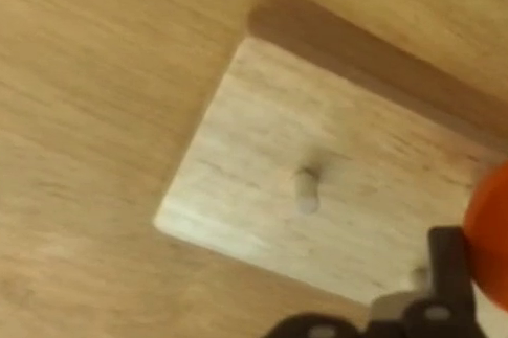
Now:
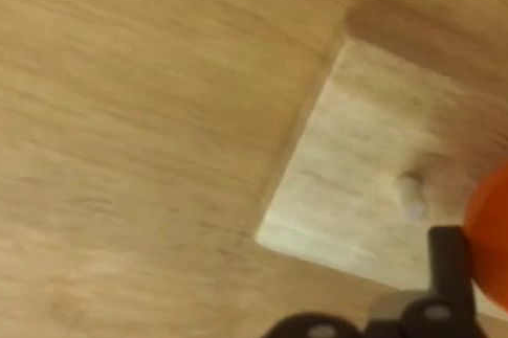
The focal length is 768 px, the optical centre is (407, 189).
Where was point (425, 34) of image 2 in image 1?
[384, 59]
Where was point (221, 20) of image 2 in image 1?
[192, 28]
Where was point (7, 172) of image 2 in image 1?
out of view
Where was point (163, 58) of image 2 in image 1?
[133, 58]
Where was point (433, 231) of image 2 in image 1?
on the gripper
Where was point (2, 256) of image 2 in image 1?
out of view
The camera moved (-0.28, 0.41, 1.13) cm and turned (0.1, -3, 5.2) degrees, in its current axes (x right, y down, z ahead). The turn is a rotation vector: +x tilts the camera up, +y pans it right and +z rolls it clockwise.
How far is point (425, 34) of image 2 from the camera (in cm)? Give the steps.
In image 1: (384, 59)
Lens distortion: small
With the camera's turn undone = (384, 59) rotated by (-0.1, 3, -5.2) degrees = (413, 61)
Shift in y = 61 - 34 = 27 px
Pixels from centre = 61 - 189 = -128 px
Depth = (focal length * move down - pixels from centre * move ahead) / shift = (768 * 0.41 - (-128) * 1.13) / 27 = (314.88 - (-144.64)) / 27 = 459.52 / 27 = 17.0 cm
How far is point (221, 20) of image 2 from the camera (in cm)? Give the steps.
In image 1: (192, 28)
Lens distortion: small
With the camera's turn undone = (192, 28) rotated by (-0.1, 3, -5.2) degrees = (221, 50)
Shift in y = 50 - 20 = 30 px
Pixels from centre = 50 - 189 = -139 px
Depth = (focal length * move down - pixels from centre * move ahead) / shift = (768 * 0.41 - (-139) * 1.13) / 30 = (314.88 - (-157.07)) / 30 = 471.95 / 30 = 15.7 cm
